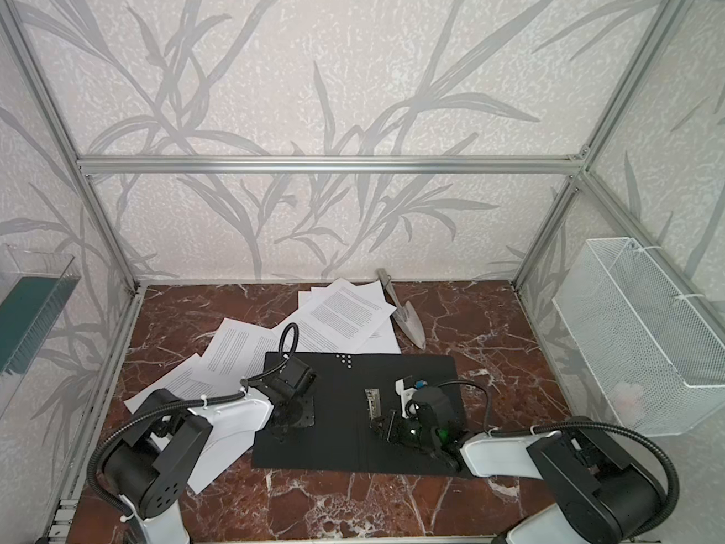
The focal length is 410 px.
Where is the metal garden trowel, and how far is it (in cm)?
(404, 312), 116.1 cm
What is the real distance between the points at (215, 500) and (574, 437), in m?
0.66
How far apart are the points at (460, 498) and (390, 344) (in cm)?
40.6
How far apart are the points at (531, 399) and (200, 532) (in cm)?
81.5
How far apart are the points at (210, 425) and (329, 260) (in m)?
0.81
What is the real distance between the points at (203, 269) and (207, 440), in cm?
82.1
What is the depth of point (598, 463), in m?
0.52
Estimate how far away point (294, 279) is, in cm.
126.7
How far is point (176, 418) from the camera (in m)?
0.53
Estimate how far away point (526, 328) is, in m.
1.15
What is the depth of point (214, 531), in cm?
80.3
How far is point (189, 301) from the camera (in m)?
1.20
